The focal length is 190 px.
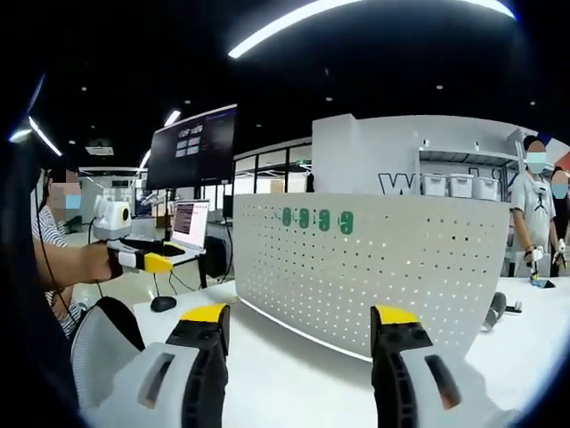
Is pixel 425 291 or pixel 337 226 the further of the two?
pixel 337 226

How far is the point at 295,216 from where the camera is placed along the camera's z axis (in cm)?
43.8

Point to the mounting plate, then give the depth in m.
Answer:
(383, 267), 0.314 m

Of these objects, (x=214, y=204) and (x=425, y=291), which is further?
(x=214, y=204)

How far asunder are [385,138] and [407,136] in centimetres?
36.6

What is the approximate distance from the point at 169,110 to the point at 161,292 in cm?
303.6

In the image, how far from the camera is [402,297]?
0.949 feet

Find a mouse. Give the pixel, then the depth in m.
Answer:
(161, 304), 0.448 m

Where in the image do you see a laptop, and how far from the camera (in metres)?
[189, 228], 0.842 metres

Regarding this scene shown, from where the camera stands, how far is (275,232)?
1.581 ft

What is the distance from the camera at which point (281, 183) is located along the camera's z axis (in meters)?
4.34

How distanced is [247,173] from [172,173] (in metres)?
4.47

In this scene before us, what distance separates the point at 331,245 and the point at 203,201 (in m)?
0.69

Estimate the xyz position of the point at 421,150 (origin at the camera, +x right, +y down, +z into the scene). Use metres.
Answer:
(1.443, -0.790, 1.719)

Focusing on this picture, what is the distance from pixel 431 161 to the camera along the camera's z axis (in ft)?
6.63

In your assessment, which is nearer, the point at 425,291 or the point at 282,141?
the point at 425,291

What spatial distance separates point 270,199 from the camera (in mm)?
487

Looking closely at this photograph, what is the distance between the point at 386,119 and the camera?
2.45 m

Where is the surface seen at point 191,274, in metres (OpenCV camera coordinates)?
(-1.592, 0.843, 2.463)

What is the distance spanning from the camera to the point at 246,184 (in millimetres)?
5048
